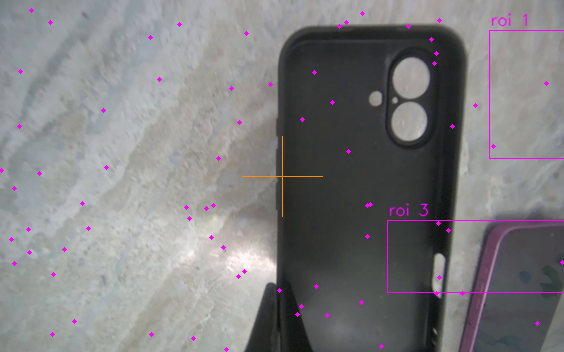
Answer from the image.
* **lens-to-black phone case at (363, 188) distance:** 117 millimetres
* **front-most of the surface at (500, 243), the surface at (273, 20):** the surface at (273, 20)
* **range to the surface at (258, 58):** 110 millimetres
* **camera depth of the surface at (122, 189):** 116 millimetres
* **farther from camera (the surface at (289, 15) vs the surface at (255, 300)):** the surface at (255, 300)
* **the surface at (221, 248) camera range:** 130 millimetres
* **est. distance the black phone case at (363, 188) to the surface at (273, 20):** 102 millimetres
